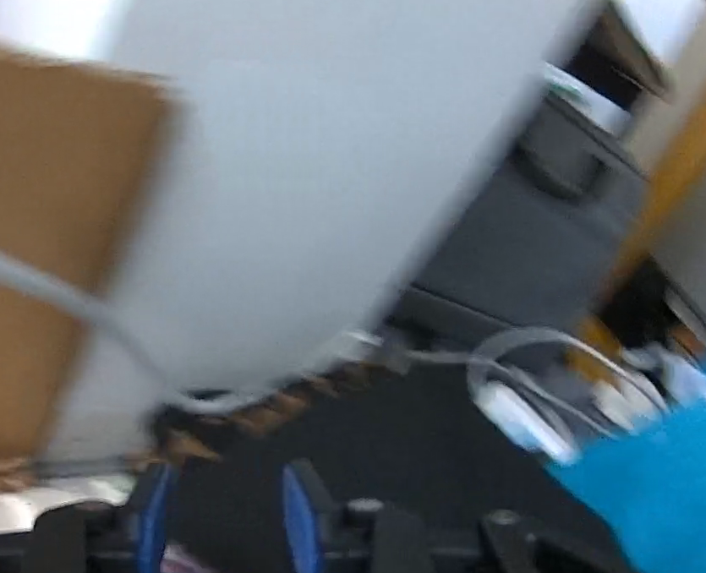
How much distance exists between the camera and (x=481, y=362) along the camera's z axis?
659mm

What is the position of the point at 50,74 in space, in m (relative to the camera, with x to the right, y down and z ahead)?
(-0.088, -0.066, 0.164)

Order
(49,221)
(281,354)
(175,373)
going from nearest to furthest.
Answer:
(49,221), (175,373), (281,354)

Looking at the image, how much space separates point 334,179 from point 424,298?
370mm

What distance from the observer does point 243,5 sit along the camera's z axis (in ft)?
0.68

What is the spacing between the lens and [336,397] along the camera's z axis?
305 mm

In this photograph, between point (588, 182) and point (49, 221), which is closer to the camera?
point (49, 221)

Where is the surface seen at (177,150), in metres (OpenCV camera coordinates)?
(-0.066, -0.054, 0.229)

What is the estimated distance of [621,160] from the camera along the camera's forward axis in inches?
27.45

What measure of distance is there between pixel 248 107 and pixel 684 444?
0.29 m

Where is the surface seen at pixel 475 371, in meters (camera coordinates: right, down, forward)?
(0.130, 0.087, 0.640)

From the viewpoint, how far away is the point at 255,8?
21.0 centimetres

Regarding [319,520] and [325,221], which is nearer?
[319,520]

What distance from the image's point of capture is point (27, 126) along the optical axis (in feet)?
0.56

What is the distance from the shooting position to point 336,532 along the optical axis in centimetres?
10.0

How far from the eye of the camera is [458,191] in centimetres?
37.1

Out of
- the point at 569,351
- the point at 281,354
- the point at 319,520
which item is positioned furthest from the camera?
the point at 569,351

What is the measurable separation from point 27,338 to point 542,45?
303 mm

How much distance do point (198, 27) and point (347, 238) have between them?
0.508ft

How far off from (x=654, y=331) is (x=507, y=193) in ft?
1.99

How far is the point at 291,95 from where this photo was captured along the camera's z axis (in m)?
0.25

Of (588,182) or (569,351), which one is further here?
(569,351)
